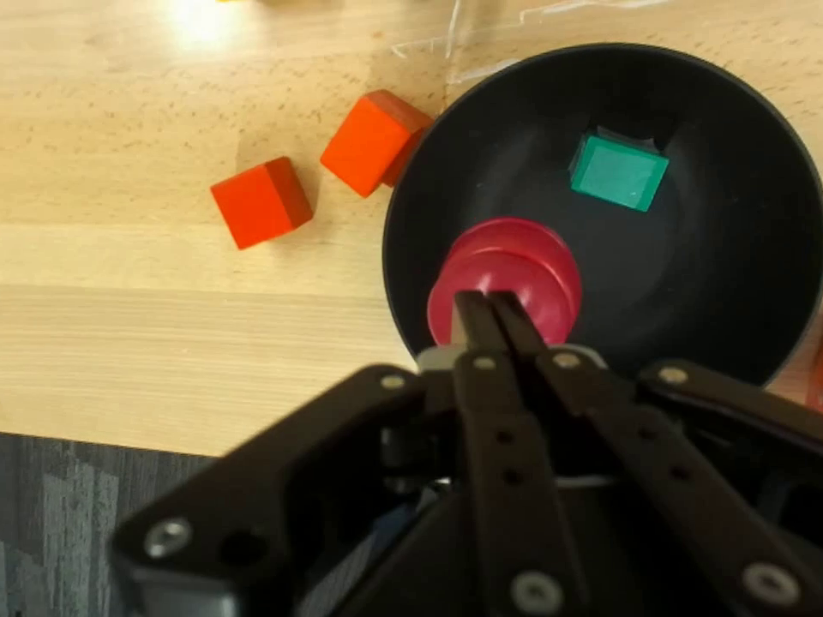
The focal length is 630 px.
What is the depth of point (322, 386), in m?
0.40
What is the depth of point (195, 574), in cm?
8.0
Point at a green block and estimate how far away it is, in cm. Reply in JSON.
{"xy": [618, 175], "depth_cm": 26.7}
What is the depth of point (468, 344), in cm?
14.3
